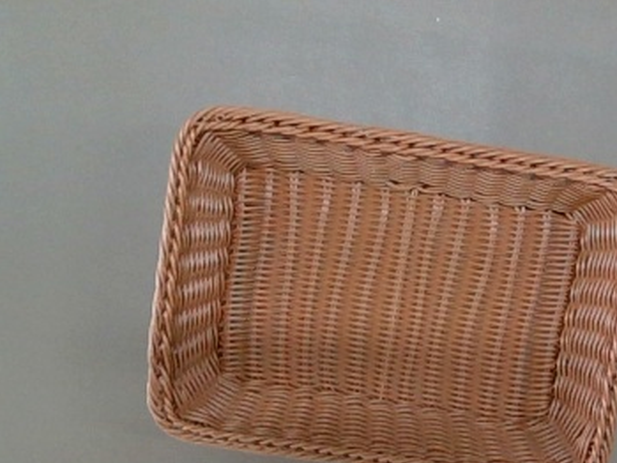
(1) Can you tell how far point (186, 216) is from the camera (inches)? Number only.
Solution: 19.5
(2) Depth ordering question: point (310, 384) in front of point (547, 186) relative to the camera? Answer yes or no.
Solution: No.
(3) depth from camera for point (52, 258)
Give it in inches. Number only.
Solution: 23.3
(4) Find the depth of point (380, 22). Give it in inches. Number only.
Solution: 21.4
